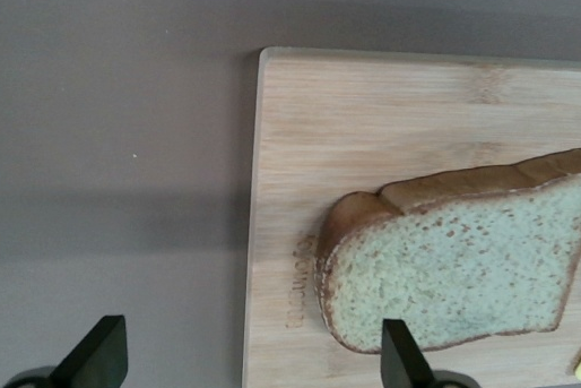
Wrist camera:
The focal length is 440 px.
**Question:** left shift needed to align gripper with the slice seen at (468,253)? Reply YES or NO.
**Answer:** NO

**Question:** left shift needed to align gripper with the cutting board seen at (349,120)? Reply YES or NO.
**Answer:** NO

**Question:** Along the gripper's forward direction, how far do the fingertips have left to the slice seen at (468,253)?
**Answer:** 5.6 cm

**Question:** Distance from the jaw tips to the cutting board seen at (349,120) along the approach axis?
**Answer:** 3.5 cm

